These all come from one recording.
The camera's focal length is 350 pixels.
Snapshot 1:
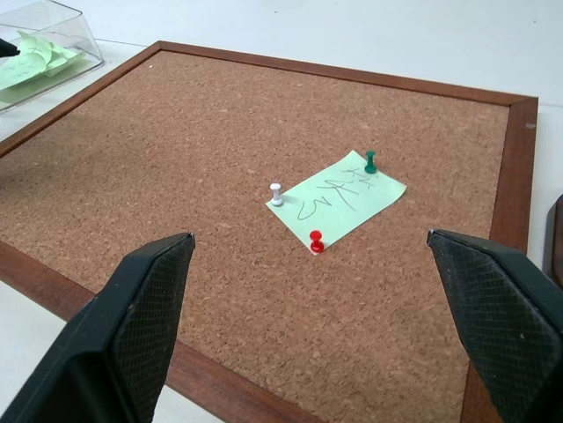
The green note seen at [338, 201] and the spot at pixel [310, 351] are 9.5 centimetres apart.
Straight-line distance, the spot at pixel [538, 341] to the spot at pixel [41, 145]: 34.5 centimetres.
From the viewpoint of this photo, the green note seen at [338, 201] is 21.7 centimetres away.
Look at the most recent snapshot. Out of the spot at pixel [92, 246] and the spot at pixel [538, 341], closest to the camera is the spot at pixel [538, 341].
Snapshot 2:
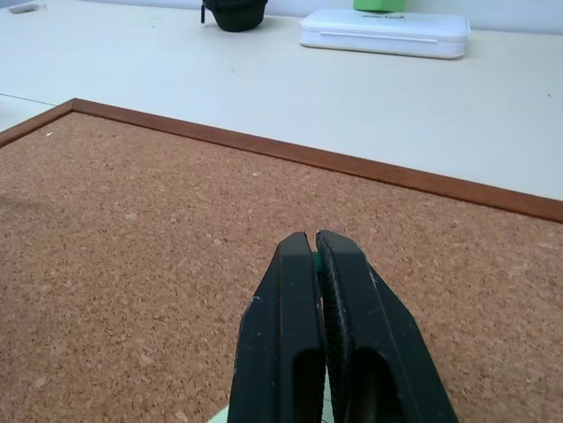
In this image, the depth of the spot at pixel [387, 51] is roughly 36.1 centimetres.
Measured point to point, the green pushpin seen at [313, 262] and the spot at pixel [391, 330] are 2.2 centimetres apart.
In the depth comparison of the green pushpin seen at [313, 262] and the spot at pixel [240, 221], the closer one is the green pushpin seen at [313, 262].
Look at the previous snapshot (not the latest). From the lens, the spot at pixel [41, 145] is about 29.0 centimetres away.
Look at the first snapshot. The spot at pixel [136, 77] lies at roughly 35.7 centimetres from the camera.
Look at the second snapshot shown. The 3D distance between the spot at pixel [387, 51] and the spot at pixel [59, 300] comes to 36.3 centimetres.
